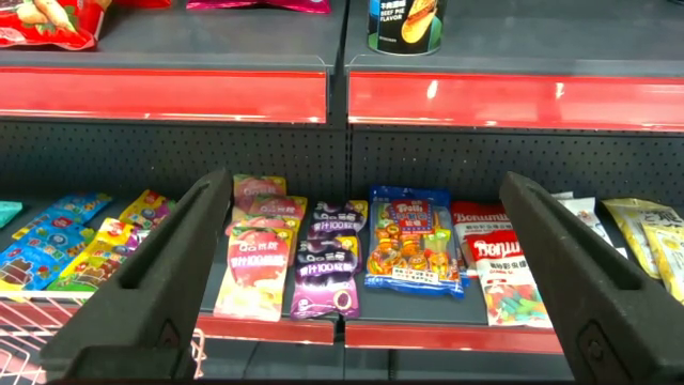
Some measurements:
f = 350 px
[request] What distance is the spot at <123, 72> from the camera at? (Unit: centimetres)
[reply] Roughly 27.9 centimeters from the viewpoint.
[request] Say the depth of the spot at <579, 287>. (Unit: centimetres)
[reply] About 8.5 centimeters.
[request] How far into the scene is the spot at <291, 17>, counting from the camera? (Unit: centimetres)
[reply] It's 37.4 centimeters away.
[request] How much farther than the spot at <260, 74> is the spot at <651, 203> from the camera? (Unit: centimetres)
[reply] Looks like 45.5 centimeters.
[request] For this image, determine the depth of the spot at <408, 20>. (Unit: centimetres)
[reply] Maybe 26.9 centimeters.
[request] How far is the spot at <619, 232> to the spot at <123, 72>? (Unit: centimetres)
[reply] Around 84.2 centimeters, point to point.
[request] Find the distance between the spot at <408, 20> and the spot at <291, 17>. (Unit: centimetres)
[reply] approx 16.2 centimeters
